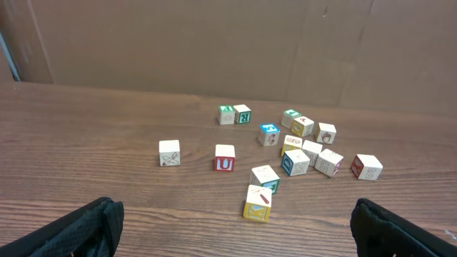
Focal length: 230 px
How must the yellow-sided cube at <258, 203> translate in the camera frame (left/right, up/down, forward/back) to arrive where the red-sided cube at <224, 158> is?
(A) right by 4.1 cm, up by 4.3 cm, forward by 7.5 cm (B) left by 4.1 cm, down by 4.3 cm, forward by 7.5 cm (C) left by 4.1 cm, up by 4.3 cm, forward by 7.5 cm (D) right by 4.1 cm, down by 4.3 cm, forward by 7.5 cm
C
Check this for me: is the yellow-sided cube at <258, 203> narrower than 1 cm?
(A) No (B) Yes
A
